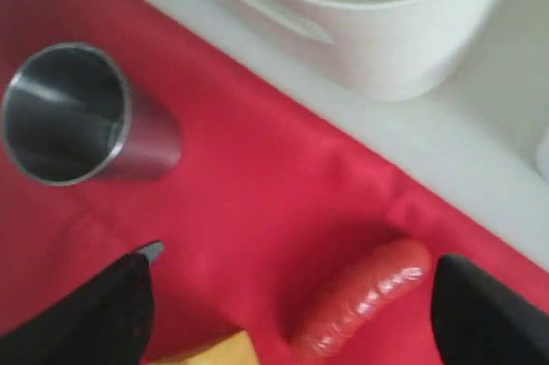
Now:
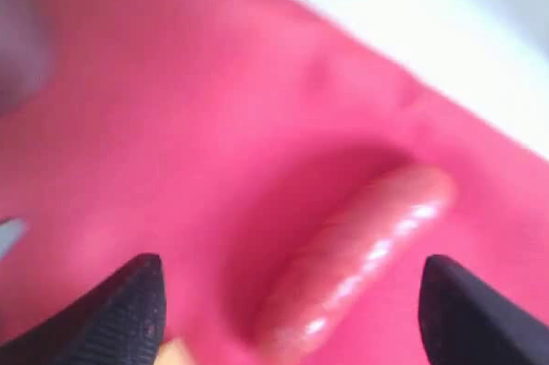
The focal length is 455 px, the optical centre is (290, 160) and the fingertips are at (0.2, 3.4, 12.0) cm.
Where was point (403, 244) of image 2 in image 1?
[389, 294]
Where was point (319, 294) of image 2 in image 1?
[331, 318]
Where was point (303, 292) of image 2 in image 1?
[322, 315]
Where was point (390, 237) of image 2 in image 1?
[379, 287]
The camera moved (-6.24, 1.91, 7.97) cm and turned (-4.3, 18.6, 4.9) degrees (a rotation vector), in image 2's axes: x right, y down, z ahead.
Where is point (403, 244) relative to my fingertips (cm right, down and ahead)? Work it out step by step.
Match in image 1: (389, 294)
Lens distortion: small
Without the rotation = (389, 294) rotated by (4.3, -18.6, -4.9) degrees = (248, 253)
Shift in x = 248 - 403 = -155 px
Pixels from centre = 248 - 290 = -42 px
Depth = (focal length * move right - pixels from centre * move ahead) / shift = (455 * (-6.24) - (-42) * 7.97) / (-155) = (-2839.2 - (-334.74)) / (-155) = -2504.46 / (-155) = 16.2 cm
Right of the camera = (x - centre x) * depth / focal length = (403 - 290) * 16.2 / 455 = 4.0 cm
Down from the camera = (y - centre y) * depth / focal length = (244 - 160) * 16.2 / 455 = 3.0 cm
Offset = (right, down, depth) - fingertips = (4.0, 3.0, 16.2) - (0.2, 3.4, 12.0) = (3.8, -0.4, 4.2) cm
Would the fingertips close on that exact spot? no
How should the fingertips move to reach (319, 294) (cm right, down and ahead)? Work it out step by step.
Match in image 1: (331, 318)
Lens distortion: small
Without the rotation = (331, 318) rotated by (4.3, -18.6, -4.9) degrees = (194, 285)
Shift in x = 194 - 319 = -125 px
Pixels from centre = 194 - 290 = -96 px
Depth = (focal length * move right - pixels from centre * move ahead) / shift = (455 * (-6.24) - (-96) * 7.97) / (-125) = (-2839.2 - (-765.12)) / (-125) = -2074.08 / (-125) = 16.6 cm
Right of the camera = (x - centre x) * depth / focal length = (319 - 290) * 16.6 / 455 = 1.1 cm
Down from the camera = (y - centre y) * depth / focal length = (294 - 160) * 16.6 / 455 = 4.9 cm
Offset = (right, down, depth) - fingertips = (1.1, 4.9, 16.6) - (0.2, 3.4, 12.0) = (0.9, 1.5, 4.6) cm
Would the fingertips close on that exact spot? no
